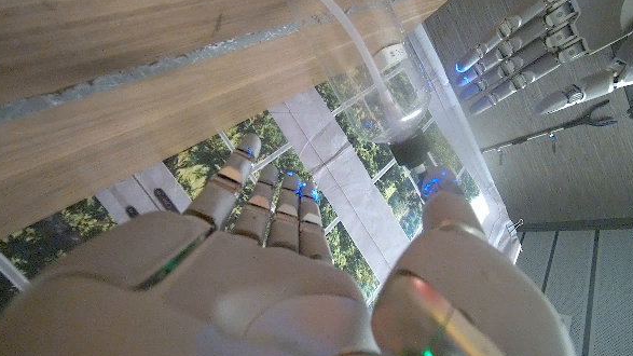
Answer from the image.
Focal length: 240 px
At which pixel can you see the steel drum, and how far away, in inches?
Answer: Not in view
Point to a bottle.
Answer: x=403, y=92
